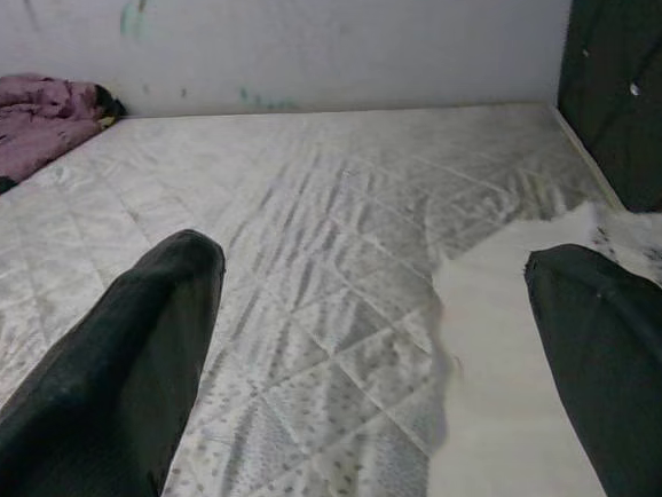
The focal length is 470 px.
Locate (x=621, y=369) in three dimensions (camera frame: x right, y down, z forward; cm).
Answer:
(4.5, 1.9, 7.1)

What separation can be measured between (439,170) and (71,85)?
1.13 meters

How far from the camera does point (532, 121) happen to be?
1062mm

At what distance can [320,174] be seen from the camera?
978 mm

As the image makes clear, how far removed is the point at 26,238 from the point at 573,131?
1.14 m

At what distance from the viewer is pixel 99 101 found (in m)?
1.36

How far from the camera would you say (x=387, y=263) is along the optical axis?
28.00 inches

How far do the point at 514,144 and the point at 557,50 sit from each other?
31.2 cm

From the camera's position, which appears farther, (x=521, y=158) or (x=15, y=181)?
(x=15, y=181)

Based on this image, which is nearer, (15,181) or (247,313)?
(247,313)

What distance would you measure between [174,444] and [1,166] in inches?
52.91

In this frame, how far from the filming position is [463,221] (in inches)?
30.73

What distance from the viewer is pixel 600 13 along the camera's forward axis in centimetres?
85.7

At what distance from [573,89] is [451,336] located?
0.80 m

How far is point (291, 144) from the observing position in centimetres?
112.3

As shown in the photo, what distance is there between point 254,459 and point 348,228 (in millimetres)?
421

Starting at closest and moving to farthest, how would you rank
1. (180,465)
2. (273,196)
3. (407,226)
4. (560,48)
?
1. (180,465)
2. (407,226)
3. (273,196)
4. (560,48)

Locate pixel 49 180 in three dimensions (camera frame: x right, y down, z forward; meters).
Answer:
(-0.675, -0.164, 1.129)

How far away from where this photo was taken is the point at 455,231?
759 millimetres

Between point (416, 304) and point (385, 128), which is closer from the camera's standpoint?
point (416, 304)

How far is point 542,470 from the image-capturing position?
30.0 cm

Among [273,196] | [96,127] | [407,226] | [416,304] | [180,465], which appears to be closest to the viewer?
[180,465]

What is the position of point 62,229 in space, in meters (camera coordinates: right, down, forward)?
(-0.522, -0.037, 0.916)
